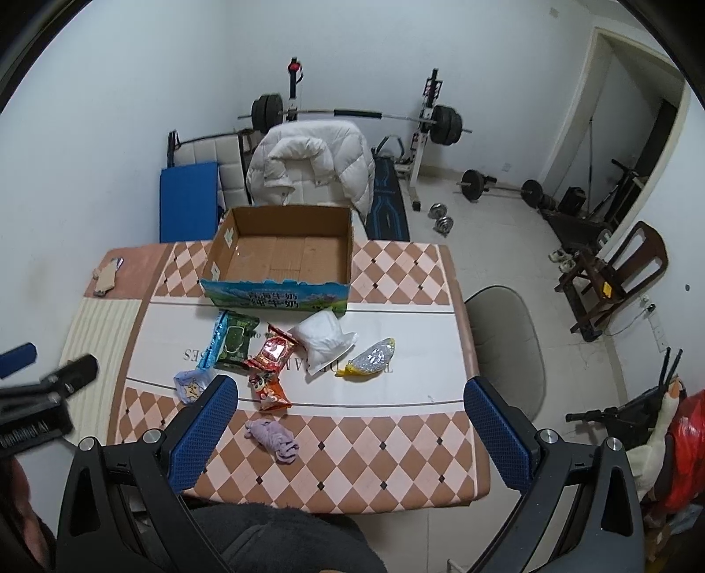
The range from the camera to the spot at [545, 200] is 216.4 cm.
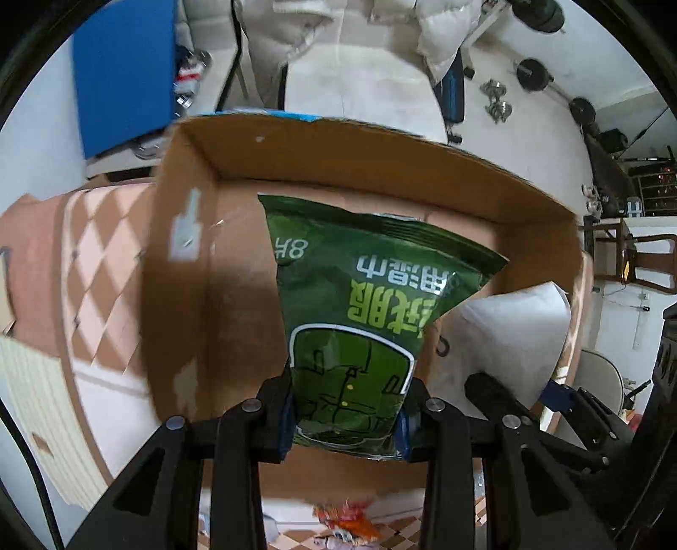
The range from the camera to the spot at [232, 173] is 18.2 cm.
